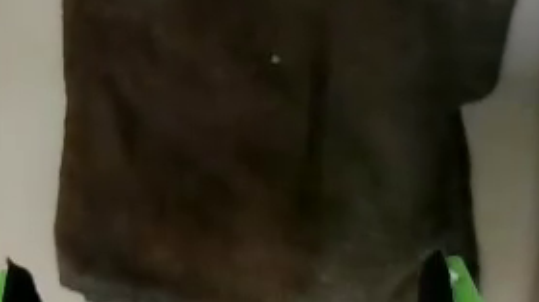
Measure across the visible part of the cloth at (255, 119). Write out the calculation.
Physical size ≈ 15.4 cm
Edges: (65, 93), (466, 148)
Size in pixels = √((466 − 65)² + (148 − 93)²) = 405 px
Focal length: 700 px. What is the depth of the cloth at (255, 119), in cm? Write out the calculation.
Depth = focal length × physical size ÷ size in pixels = 700 × 15.4 ÷ 405 = 26.6 cm
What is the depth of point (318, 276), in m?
0.240
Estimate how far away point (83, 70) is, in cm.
27.5
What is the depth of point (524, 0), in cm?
22.4
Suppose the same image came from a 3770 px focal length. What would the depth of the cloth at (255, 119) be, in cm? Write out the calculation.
Depth = focal length × physical size ÷ size in pixels = 3770 × 15.4 ÷ 405 = 143.4 cm
